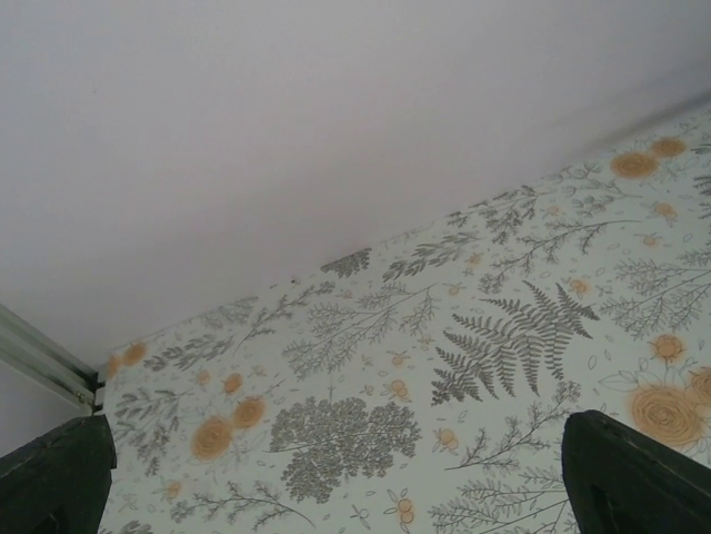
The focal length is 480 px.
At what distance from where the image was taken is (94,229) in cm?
42.3

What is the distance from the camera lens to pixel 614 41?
17.27 inches

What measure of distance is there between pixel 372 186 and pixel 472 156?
10.4 cm

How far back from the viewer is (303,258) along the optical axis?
52.0 centimetres

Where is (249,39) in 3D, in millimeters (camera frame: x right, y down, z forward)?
(-79, -168, 350)

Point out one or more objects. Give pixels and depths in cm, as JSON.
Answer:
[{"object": "cloth", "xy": [352, 433], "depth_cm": 40.3}]

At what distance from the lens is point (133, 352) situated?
1.736 feet

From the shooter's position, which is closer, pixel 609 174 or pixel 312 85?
pixel 312 85

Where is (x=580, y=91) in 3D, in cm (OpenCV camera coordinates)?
(21.3, -16.6, 46.8)

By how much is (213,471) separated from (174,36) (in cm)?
35.3

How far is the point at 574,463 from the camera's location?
0.09 metres

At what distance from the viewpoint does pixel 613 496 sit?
0.08m

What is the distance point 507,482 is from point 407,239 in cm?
25.9

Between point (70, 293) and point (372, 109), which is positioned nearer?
point (372, 109)

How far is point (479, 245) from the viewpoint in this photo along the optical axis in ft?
1.62

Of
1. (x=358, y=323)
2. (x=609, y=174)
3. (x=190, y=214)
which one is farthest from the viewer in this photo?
(x=609, y=174)

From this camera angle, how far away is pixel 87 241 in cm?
43.0

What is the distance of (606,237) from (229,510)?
1.351ft
